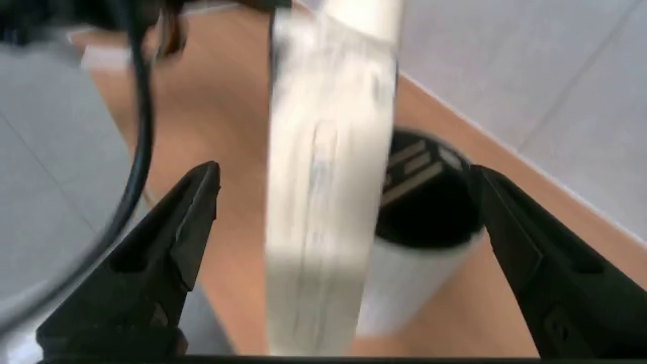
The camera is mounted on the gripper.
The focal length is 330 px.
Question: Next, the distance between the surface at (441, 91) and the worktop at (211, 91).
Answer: around 46.7 centimetres

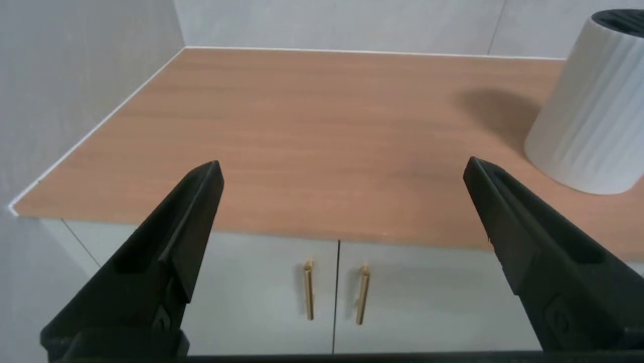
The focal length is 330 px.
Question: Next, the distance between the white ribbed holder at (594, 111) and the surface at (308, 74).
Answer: around 49.0 centimetres

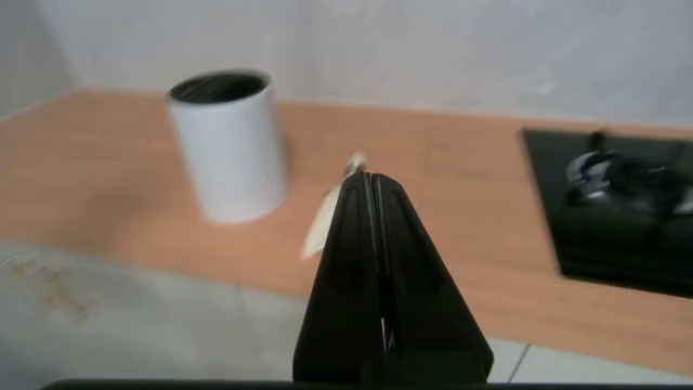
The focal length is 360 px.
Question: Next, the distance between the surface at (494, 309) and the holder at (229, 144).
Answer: around 37.6 centimetres

